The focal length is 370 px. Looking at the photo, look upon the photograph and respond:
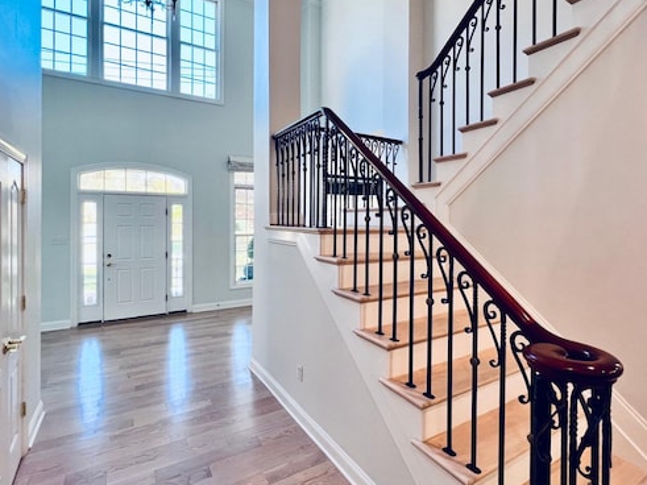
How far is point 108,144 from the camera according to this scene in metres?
5.70

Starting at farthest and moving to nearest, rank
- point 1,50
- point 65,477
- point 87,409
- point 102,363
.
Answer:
point 102,363, point 87,409, point 65,477, point 1,50

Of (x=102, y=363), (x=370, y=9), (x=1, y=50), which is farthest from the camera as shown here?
(x=370, y=9)

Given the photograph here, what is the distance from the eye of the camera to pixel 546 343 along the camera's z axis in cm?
122

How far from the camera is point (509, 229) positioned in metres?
2.60

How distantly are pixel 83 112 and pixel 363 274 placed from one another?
532cm

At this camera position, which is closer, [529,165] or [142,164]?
[529,165]

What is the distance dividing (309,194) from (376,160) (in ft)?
3.63

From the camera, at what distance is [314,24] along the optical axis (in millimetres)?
7351

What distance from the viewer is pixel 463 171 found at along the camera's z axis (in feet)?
9.58

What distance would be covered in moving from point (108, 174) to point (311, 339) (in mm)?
4758

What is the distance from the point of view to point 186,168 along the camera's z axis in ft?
20.7

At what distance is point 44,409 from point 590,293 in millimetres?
4127

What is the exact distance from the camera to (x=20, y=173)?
2462 mm

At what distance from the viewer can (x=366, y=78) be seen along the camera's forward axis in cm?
613

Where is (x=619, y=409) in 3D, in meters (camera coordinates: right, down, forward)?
(1.63, 0.90, 2.10)

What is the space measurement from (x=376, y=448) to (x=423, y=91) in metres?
4.11

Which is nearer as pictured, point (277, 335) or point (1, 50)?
point (1, 50)

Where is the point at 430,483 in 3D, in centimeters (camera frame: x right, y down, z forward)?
(50, 111, 182)

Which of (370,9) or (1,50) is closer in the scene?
(1,50)

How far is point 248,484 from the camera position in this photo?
92.7 inches

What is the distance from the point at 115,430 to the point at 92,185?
4075 millimetres

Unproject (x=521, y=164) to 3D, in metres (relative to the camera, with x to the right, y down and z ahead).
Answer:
(1.36, -0.54, 2.50)
